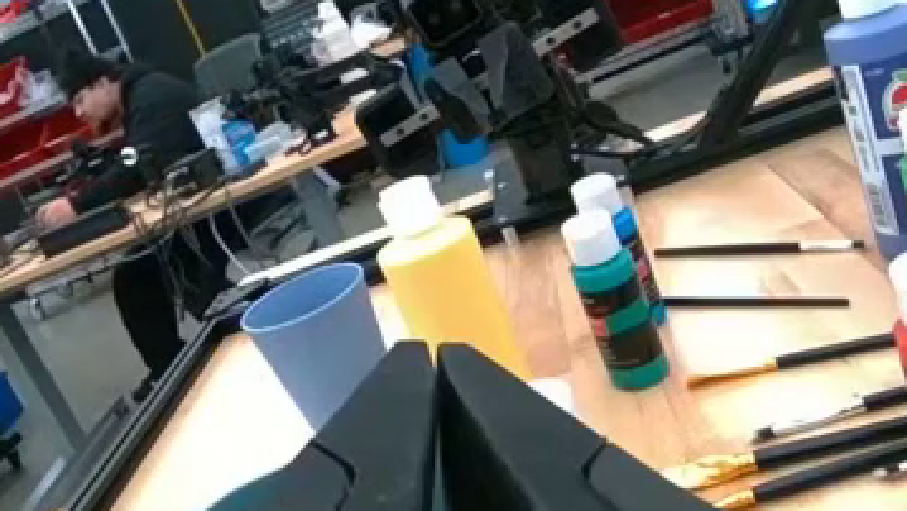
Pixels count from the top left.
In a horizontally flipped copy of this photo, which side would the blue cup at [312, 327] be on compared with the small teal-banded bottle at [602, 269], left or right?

right

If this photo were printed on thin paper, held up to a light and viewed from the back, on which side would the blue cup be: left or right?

right

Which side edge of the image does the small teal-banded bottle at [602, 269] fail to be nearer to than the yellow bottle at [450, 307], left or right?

left

